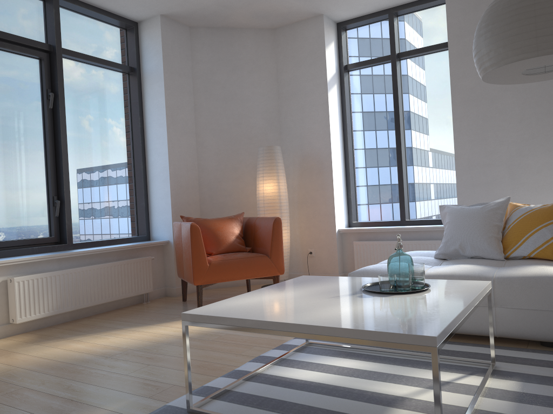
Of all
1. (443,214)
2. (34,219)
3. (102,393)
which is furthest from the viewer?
(34,219)

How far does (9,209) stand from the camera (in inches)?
161

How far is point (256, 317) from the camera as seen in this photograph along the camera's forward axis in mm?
1919

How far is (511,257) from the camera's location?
10.7 ft

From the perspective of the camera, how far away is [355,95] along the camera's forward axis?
563 cm

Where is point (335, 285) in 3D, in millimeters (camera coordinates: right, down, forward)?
(312, 421, 2547)

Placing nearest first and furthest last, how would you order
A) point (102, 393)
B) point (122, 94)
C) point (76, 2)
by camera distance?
point (102, 393) → point (76, 2) → point (122, 94)

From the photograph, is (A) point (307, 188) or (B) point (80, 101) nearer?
(B) point (80, 101)

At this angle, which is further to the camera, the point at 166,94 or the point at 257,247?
the point at 166,94

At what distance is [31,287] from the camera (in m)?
3.79

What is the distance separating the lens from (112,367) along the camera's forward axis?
2797mm

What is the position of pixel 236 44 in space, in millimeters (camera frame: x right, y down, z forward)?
(-461, -1892, 5564)

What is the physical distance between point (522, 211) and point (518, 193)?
110 cm

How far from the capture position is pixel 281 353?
2.83m

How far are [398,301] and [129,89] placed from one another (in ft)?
13.8

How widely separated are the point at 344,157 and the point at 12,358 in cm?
387

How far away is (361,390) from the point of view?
222 centimetres

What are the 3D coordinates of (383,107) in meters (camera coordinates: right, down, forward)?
(1.22, -1.14, 5.46)

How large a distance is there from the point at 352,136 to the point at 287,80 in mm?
1011

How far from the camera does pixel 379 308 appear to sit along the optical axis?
76.9 inches

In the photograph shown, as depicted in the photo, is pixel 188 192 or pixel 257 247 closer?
pixel 257 247

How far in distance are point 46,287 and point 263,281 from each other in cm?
242

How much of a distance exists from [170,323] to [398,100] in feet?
10.9
